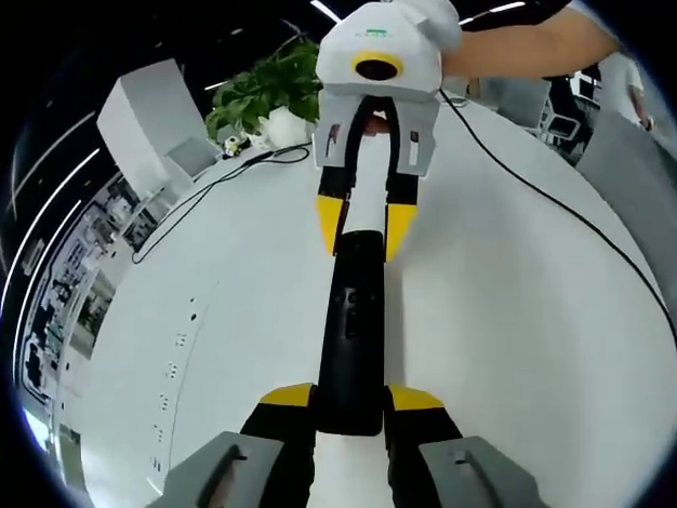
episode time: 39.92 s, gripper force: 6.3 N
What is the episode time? 39.92 s
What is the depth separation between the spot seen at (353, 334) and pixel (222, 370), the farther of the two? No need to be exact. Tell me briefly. 0.06 m.
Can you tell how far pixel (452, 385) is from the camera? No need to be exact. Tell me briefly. About 0.12 m.
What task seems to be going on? Passing an object between two grippers
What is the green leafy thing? It is a plant in a white pot.
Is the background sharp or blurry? Blurry
